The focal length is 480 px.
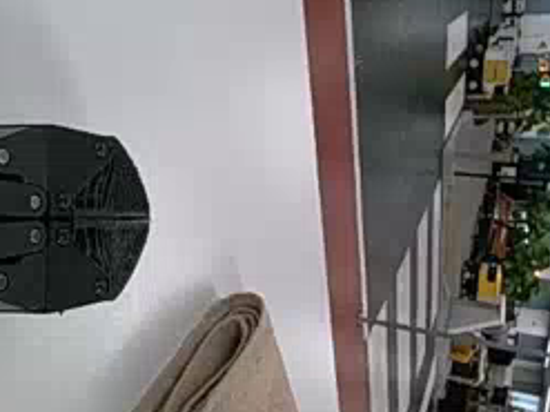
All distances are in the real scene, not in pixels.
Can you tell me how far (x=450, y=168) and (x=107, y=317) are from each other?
22.669ft

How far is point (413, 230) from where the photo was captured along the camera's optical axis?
202.77 inches

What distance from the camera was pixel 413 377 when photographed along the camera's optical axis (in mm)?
5770

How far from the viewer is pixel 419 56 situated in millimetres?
4759

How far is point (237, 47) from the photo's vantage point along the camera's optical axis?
1.188ft

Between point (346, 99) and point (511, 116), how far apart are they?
6.237 metres

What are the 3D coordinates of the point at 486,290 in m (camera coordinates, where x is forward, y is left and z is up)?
(8.358, -3.803, -1.522)

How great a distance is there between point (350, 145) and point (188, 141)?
297.1 centimetres

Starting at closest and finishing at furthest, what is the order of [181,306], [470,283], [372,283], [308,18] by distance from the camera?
1. [181,306]
2. [308,18]
3. [372,283]
4. [470,283]

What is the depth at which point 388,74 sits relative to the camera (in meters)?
3.859

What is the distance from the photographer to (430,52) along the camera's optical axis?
206.57 inches

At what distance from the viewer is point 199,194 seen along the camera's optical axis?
0.342 m

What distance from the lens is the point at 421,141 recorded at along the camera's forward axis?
17.191ft

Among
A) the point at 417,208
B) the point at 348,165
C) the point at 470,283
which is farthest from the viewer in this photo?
the point at 470,283

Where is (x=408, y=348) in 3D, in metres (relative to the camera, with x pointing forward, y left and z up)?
(5.441, -1.551, -1.652)

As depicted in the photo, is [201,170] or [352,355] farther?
[352,355]

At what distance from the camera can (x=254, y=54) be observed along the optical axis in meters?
0.382

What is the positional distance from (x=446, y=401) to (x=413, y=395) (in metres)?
3.406

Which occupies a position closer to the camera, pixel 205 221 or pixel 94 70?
pixel 94 70

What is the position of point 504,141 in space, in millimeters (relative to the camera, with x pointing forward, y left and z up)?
(9900, -4863, 1370)

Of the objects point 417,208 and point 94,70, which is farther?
point 417,208

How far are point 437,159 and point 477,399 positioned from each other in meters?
5.452

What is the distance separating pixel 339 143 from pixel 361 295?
1305mm
